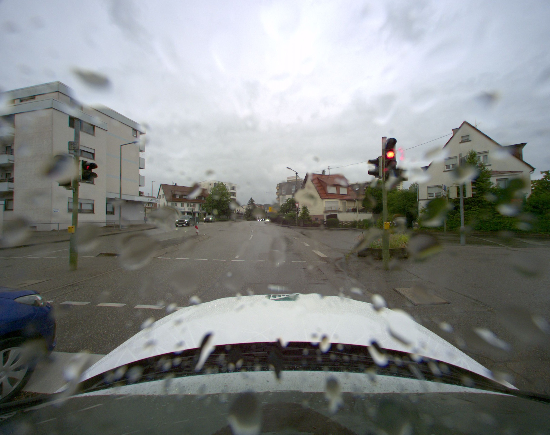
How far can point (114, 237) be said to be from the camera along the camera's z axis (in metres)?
14.6

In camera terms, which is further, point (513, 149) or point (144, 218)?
point (144, 218)

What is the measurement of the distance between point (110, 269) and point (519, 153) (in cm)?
3093

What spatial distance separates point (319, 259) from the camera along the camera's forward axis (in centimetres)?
738

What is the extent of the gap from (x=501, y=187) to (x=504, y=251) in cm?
1577

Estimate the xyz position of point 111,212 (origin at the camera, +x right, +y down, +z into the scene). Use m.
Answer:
(-22.34, -0.47, 27.51)

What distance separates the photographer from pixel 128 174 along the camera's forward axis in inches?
1172

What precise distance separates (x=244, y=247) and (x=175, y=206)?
7008 centimetres

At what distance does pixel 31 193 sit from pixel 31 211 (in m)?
1.78

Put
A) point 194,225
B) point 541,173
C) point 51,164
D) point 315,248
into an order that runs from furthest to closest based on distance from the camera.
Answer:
point 541,173 → point 51,164 → point 194,225 → point 315,248

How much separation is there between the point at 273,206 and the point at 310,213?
27935 mm

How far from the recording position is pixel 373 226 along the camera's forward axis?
26.8 ft

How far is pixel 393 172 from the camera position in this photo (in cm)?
530

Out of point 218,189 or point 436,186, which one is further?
point 218,189

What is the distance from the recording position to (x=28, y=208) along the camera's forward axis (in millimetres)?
20557

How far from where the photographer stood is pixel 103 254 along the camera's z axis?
7.61 metres

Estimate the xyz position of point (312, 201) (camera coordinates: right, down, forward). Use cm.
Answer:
(570, -257, 3545)

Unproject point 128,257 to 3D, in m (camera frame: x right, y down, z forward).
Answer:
(-5.33, 1.45, 7.31)

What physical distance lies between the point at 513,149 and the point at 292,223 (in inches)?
993

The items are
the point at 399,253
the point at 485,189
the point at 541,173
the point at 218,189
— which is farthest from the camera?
the point at 218,189

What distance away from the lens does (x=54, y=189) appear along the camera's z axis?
20.1 meters

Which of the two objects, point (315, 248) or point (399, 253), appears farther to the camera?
point (315, 248)

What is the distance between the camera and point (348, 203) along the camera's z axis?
116ft
